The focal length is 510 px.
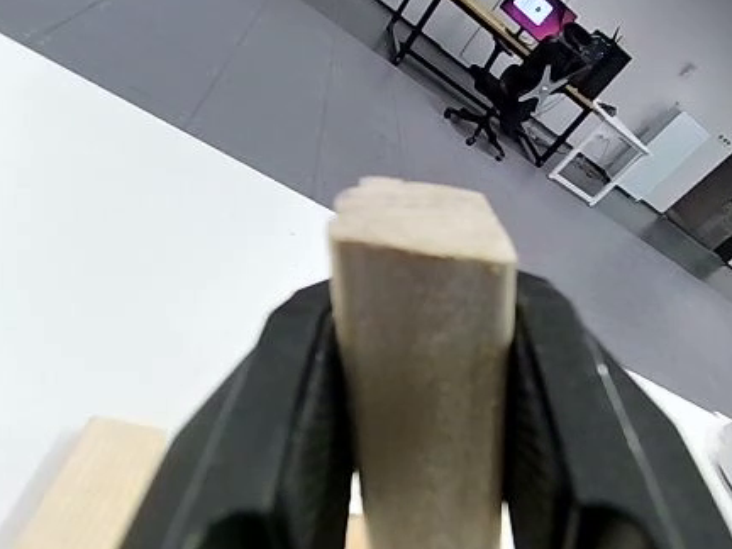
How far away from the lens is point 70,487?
0.811 ft

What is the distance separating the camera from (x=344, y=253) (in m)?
0.065

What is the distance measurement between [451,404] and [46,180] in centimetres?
39.3

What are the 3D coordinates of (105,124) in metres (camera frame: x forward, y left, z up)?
(0.444, 0.218, 0.127)

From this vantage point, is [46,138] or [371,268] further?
[46,138]

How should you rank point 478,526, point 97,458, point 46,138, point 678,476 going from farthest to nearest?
point 46,138, point 97,458, point 478,526, point 678,476

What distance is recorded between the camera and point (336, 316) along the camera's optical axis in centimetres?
6.9

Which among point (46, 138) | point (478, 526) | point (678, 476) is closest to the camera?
point (678, 476)

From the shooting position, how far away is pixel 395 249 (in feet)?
0.206

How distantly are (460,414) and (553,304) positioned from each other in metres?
0.020

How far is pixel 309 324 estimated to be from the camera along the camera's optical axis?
0.069 meters

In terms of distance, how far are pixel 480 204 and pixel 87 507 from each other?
0.252 m

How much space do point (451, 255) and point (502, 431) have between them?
2.7cm

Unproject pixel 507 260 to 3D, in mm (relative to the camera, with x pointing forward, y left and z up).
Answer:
(62, -18, 2)

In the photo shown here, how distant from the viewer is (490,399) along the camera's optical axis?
0.224 ft

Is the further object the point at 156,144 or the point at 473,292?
the point at 156,144

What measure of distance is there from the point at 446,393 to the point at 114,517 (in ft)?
0.786

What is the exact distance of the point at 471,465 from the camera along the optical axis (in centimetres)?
7.3

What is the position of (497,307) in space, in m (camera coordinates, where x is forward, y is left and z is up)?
(0.064, -0.017, -0.004)

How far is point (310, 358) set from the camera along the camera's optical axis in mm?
64

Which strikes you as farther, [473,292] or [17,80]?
[17,80]

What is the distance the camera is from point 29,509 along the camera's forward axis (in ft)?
0.794

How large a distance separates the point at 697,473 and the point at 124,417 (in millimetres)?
298
